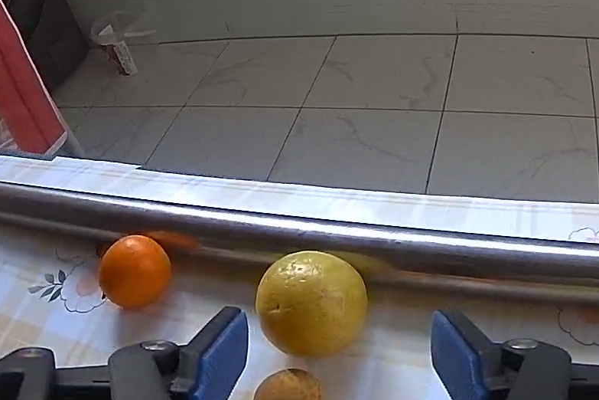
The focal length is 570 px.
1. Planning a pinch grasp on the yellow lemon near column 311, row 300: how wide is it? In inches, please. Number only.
1.8
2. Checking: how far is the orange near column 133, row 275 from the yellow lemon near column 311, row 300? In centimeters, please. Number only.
10.0
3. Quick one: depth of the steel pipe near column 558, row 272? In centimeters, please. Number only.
22.5
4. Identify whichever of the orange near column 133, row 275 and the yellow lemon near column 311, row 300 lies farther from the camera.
orange
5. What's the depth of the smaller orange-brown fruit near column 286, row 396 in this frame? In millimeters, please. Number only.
212
